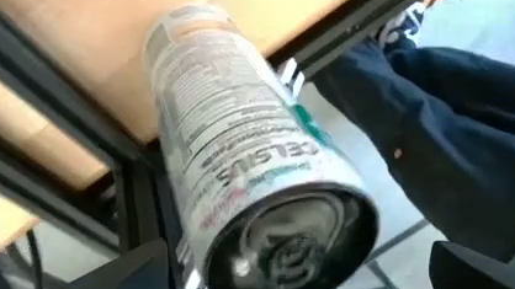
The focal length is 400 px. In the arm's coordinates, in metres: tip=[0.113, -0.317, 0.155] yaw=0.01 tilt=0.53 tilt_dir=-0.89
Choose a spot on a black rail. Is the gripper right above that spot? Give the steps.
Black rail: pixel (139, 183)
Going straight down, the gripper lands at: (177, 33)
Gap right in the image ≈ -0.041 m
Gap up in the image ≈ -0.074 m
Image right, in the arm's axes = (cos(yaw), sin(yaw)) = (cos(0.01), sin(0.01)) = (1.000, 0.010)
Image up, in the arm's axes = (-sin(yaw), cos(yaw)) = (-0.010, 1.000)
Move = gap right · image right + gap up · image up = -0.041 · (1.000, 0.010) + (-0.074) · (-0.010, 1.000) = (-0.040, -0.074) m
New position = tip + move = (0.113, -0.317) + (-0.040, -0.074) = (0.073, -0.391) m
Distance to move = √((-0.040)² + (-0.074)²) = 0.084 m
Lined up (within 0.02 m)? 0.084 ≥ 0.02, so no
